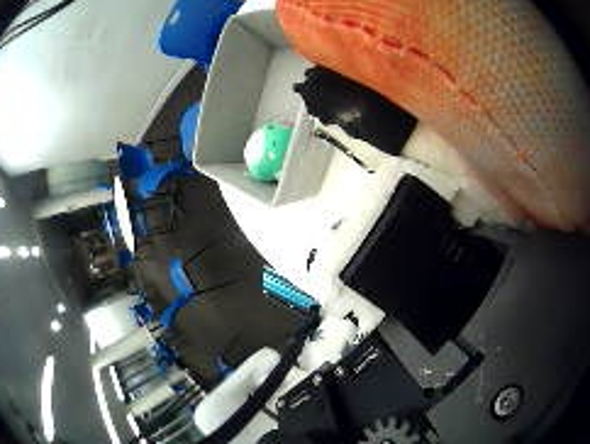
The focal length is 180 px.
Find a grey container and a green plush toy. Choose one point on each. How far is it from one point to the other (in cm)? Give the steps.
Grey container: at (257, 69), depth ≈ 34.0 cm
Green plush toy: at (264, 150), depth ≈ 32.2 cm
Offset in the image plane ≈ 22.3 cm
Depth offset = 34.0 - 32.2 = 1.8 cm
Distance = √(offset in the image plane² + depth offset²) = √(22.3² + 1.8²) = 22.4 cm
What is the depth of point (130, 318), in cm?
438.6
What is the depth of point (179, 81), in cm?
199.0
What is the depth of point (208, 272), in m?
2.309
